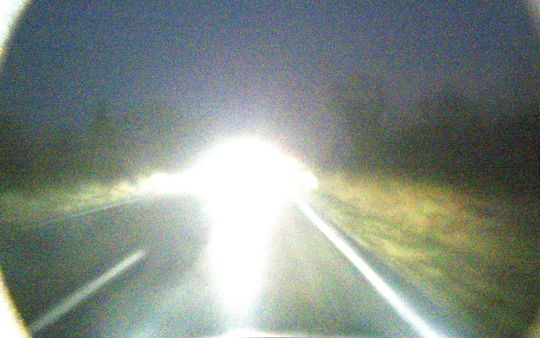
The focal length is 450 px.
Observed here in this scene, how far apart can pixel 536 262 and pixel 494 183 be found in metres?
3.31

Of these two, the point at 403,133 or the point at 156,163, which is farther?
the point at 156,163

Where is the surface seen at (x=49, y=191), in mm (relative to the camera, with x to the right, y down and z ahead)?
(-9941, 1083, 20028)

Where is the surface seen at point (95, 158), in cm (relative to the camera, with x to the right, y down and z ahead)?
(-1036, -43, 2628)

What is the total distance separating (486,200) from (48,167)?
1762 centimetres

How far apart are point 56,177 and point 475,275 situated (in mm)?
17931

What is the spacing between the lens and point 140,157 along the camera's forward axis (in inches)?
1401

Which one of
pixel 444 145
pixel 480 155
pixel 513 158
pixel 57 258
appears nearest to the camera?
pixel 57 258

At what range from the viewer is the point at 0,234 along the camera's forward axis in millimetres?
10217

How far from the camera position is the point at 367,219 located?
43.2 ft

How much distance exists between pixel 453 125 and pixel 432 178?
1851 millimetres

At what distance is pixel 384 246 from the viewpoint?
900cm

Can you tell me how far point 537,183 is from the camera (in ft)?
29.6

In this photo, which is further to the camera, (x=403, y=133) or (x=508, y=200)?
(x=403, y=133)

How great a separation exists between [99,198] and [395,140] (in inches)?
519

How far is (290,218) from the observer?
44.3 ft

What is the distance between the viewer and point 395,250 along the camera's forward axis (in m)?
8.32

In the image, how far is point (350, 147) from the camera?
27805mm

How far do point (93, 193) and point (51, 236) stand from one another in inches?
593

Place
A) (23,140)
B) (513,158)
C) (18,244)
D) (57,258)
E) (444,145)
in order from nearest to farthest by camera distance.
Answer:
(57,258)
(18,244)
(513,158)
(444,145)
(23,140)

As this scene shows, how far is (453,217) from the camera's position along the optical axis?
40.3 feet

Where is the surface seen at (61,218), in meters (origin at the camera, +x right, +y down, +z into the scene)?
(-6.07, 1.42, 12.94)

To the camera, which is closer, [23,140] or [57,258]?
[57,258]
